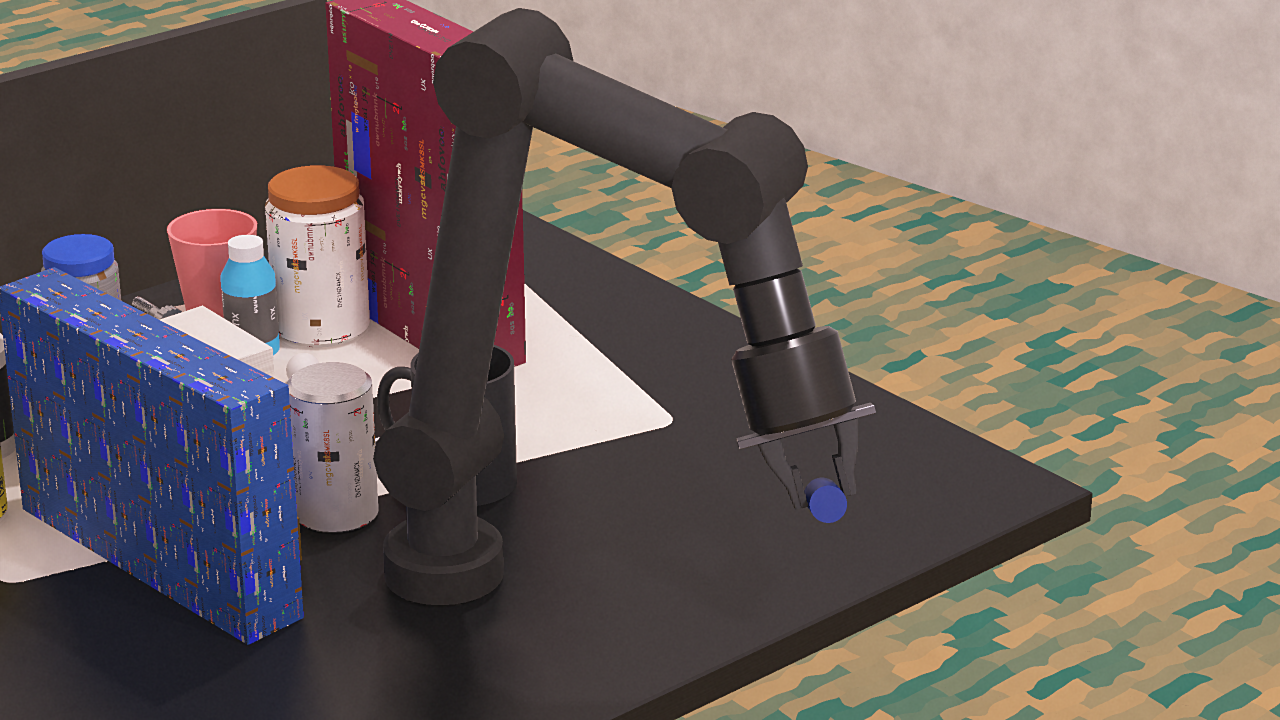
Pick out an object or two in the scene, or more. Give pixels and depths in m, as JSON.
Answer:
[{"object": "cylinder", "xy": [825, 500], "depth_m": 1.954}, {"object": "jar", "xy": [318, 255], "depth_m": 2.479}]

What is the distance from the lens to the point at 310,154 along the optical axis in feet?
9.974

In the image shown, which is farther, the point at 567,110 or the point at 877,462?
the point at 877,462

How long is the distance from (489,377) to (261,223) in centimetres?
79.7

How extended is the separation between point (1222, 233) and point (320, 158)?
193.4cm

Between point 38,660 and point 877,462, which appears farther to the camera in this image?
point 877,462

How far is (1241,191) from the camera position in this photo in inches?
175.75

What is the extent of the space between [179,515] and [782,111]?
10.098 ft

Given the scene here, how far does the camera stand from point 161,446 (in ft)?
6.829

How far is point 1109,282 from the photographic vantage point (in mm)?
4554

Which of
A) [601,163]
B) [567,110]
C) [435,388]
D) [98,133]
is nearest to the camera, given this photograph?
[567,110]

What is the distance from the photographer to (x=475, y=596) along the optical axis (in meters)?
2.135

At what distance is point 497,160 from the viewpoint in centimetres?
196.4

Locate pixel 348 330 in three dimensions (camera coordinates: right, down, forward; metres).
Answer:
(-0.258, -0.026, 2.522)

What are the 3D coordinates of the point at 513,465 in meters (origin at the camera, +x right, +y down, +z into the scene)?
(-0.101, 0.084, 2.285)

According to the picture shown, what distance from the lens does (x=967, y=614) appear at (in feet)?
12.002

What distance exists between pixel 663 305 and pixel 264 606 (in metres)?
0.637

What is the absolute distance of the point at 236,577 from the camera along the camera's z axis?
6.779 ft
